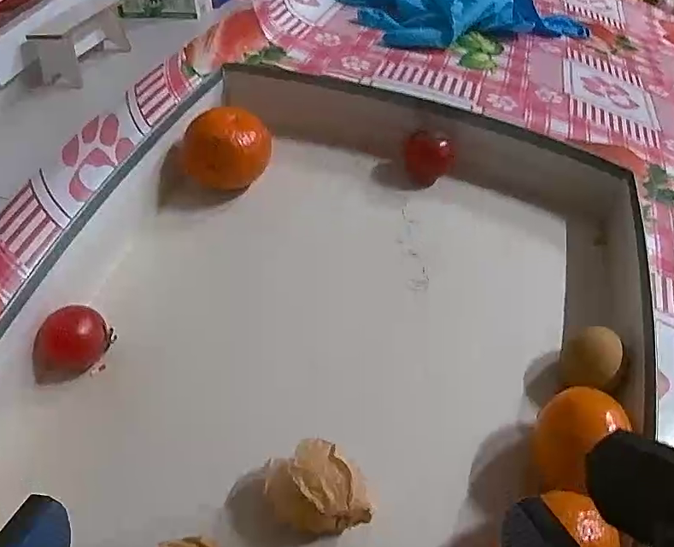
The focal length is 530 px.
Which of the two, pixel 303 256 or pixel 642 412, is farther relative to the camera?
pixel 303 256

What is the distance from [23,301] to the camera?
0.155 metres

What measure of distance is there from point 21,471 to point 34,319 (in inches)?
2.11

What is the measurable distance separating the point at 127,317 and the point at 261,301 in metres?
0.052

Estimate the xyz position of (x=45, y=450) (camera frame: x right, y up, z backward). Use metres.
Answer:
(-0.099, -0.058, -0.152)

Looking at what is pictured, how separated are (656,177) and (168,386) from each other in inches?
11.46

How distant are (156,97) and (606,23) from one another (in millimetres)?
451

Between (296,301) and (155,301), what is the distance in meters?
0.054

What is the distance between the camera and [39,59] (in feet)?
4.376

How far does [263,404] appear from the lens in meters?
0.169

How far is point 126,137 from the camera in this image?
0.235m

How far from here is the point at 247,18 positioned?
0.308m

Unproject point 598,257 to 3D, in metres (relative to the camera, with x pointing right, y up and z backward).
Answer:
(0.121, 0.011, -0.223)

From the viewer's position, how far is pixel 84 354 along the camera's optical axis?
0.165 metres

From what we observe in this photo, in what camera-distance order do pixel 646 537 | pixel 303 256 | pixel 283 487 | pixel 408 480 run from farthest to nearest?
pixel 303 256, pixel 408 480, pixel 283 487, pixel 646 537

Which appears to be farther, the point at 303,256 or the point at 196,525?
the point at 303,256

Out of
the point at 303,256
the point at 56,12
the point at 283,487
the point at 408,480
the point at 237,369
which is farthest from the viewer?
the point at 56,12

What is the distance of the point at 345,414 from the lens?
168mm

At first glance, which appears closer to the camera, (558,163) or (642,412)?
(642,412)

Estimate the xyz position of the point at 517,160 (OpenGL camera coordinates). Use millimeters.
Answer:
(85, 55, -236)

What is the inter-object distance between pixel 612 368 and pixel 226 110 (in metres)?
0.183

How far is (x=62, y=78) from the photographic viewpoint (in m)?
1.374

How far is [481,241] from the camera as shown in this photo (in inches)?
8.73
